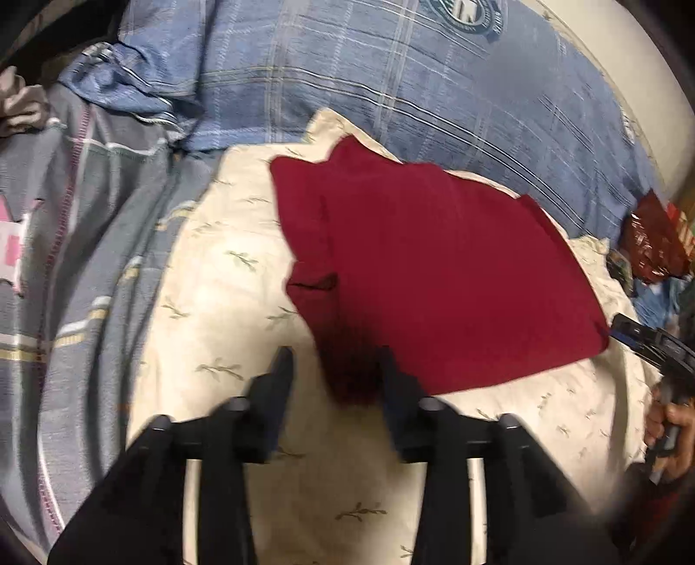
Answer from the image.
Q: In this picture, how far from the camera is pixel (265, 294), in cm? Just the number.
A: 16.0
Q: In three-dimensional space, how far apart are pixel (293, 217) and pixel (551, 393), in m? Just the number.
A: 0.253
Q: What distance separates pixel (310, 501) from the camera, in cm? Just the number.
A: 9.5
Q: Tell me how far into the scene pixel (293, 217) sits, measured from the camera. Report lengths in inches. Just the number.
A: 7.0
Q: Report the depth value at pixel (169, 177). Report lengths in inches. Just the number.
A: 9.2
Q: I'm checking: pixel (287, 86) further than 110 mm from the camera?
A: Yes.
